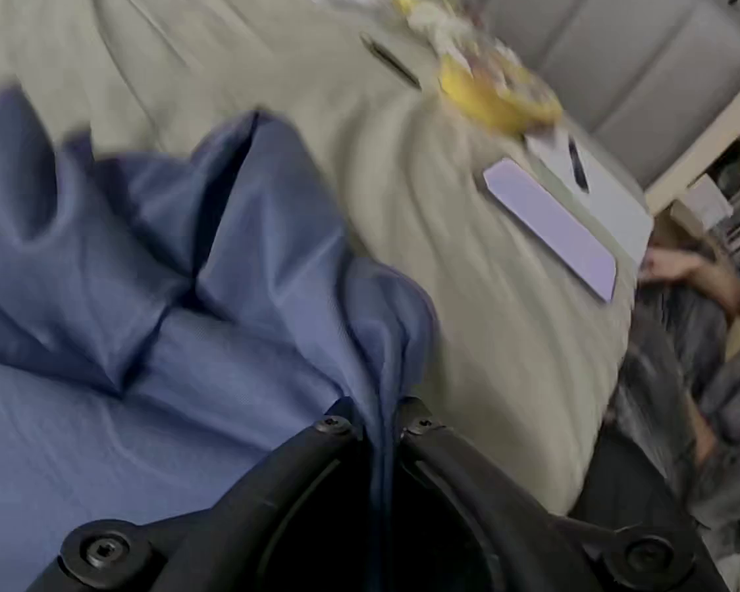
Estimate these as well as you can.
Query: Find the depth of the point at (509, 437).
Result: About 177 mm
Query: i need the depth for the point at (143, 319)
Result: About 122 mm
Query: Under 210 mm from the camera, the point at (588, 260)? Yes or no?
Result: No
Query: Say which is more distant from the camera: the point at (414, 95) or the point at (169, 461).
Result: The point at (414, 95)
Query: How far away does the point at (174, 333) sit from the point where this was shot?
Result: About 125 mm
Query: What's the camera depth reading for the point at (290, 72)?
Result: About 276 mm
